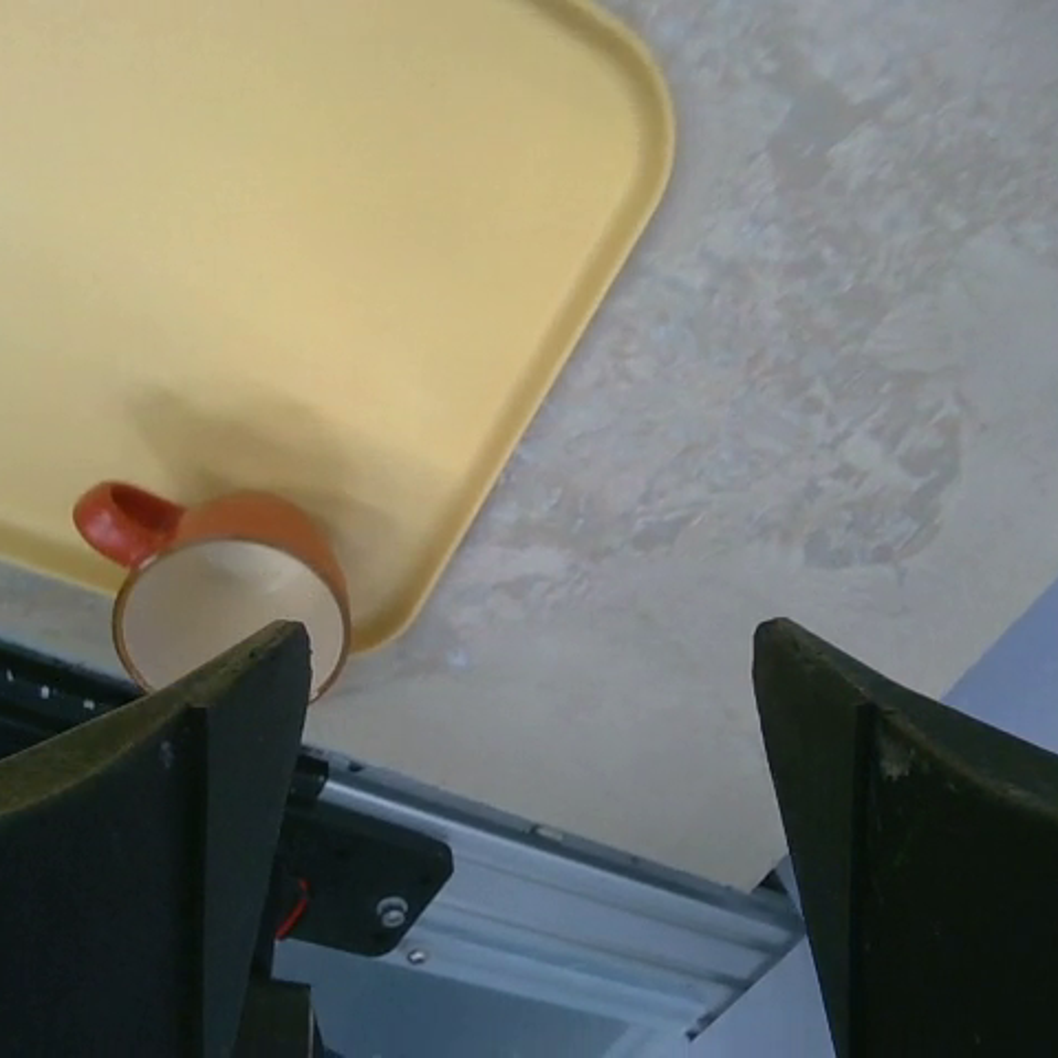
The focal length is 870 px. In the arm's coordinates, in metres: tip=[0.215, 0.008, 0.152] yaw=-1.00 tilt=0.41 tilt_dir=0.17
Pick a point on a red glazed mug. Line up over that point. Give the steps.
Red glazed mug: pixel (230, 563)
Going straight down, the gripper lands at: (455, 367)
Offset right in the image ~ -0.068 m
Offset up in the image ~ -0.035 m
Image right, in the arm's axes = (cos(yaw), sin(yaw)) = (cos(-1.00), sin(-1.00)) = (0.540, -0.841)
Image up, in the arm's axes = (-sin(yaw), cos(yaw)) = (0.841, 0.540)
Move = offset right * image right + offset up * image up = -0.068 * (0.540, -0.841) + (-0.035) * (0.841, 0.540) = (-0.066, 0.038) m
Goal = tip + move = (0.215, 0.008) + (-0.066, 0.038) = (0.149, 0.046) m
Length of the move = sqrt((-0.066)**2 + 0.038**2) = 0.076 m
Lined up before moving (within 0.02 m)? 0.076 >= 0.02, so no
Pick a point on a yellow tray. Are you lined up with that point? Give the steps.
Yellow tray: pixel (294, 247)
Going straight down, the gripper lands at: (455, 367)
Offset right in the image ~ -0.044 m
Offset up in the image ~ 0.038 m
Image right, in the arm's axes = (cos(yaw), sin(yaw)) = (cos(-1.00), sin(-1.00)) = (0.540, -0.841)
Image up, in the arm's axes = (-sin(yaw), cos(yaw)) = (0.841, 0.540)
Move = offset right * image right + offset up * image up = -0.044 * (0.540, -0.841) + 0.038 * (0.841, 0.540) = (0.008, 0.058) m
Goal = tip + move = (0.215, 0.008) + (0.008, 0.058) = (0.223, 0.066) m
Length of the move = sqrt(0.008**2 + 0.058**2) = 0.059 m
Lined up (within 0.02 m)? 0.059 >= 0.02, so no
